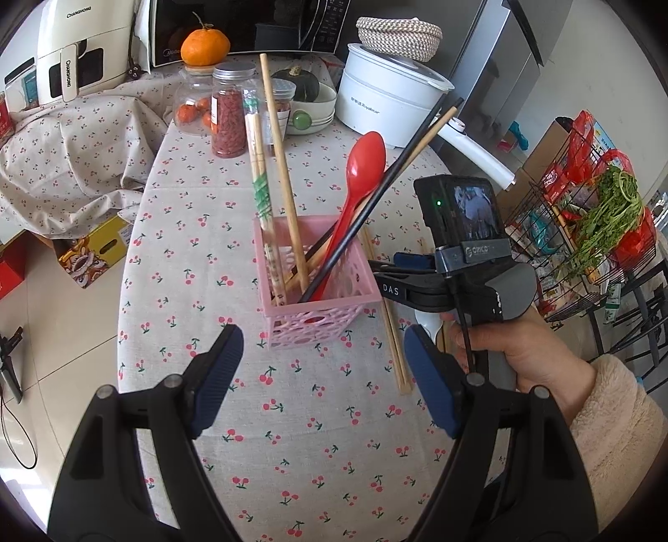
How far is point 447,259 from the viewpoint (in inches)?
6.36

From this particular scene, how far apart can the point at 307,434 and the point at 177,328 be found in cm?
15.5

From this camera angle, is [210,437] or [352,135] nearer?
[210,437]

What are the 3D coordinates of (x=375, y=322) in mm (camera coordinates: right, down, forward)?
(56, 65, 265)

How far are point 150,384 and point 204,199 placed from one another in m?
0.232

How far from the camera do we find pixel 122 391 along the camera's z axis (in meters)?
0.161

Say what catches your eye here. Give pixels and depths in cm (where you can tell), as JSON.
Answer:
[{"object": "orange", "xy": [203, 45]}, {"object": "red spoon", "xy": [360, 184], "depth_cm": 16.3}, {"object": "pink perforated basket", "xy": [317, 287], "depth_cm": 19.4}, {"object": "cherry-print tablecloth", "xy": [292, 417], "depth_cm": 19.4}]

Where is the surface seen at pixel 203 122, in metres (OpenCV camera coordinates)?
(-0.214, -0.250, 0.375)

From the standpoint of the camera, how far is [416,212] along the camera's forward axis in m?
0.391

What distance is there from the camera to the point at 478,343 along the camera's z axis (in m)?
0.150

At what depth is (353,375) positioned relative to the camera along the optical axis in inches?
8.99

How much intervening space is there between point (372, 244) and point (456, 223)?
17.4 cm

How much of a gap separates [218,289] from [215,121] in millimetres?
241

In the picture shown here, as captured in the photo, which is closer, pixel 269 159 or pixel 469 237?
pixel 469 237

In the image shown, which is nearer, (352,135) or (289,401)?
(289,401)

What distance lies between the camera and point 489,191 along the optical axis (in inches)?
7.22

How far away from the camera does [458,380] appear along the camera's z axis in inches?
2.86

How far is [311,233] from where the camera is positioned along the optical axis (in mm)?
201
